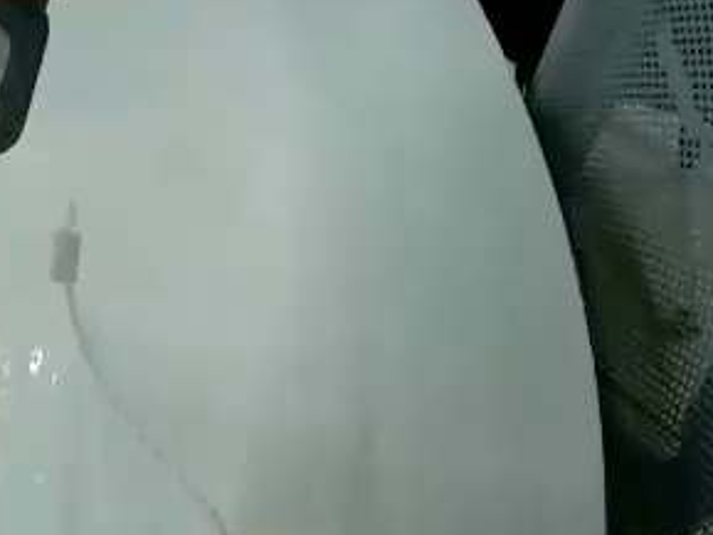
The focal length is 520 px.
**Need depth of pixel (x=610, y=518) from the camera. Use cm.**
14.0cm

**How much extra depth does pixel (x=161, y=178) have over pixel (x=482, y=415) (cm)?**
10.8cm

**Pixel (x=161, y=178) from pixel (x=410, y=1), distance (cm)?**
20.5cm

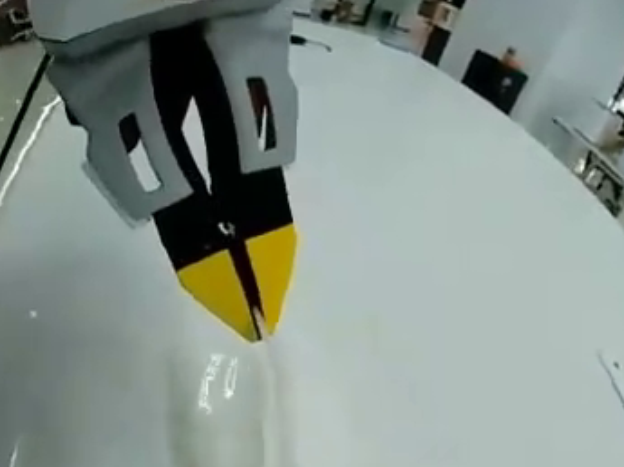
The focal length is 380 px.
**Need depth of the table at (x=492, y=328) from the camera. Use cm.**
30.5cm

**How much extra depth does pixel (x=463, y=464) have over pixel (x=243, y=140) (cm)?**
7.3cm

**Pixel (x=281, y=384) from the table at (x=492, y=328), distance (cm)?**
20.2cm

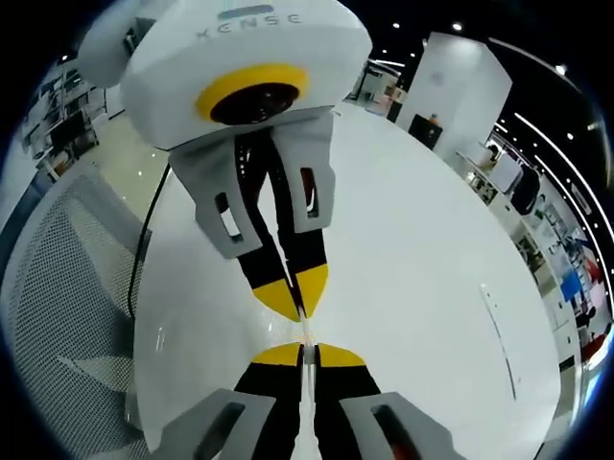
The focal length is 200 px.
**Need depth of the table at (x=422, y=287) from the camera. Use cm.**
27.7cm

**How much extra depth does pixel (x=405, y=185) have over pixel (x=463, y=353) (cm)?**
28.4cm

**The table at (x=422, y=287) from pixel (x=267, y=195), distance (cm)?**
29.5cm

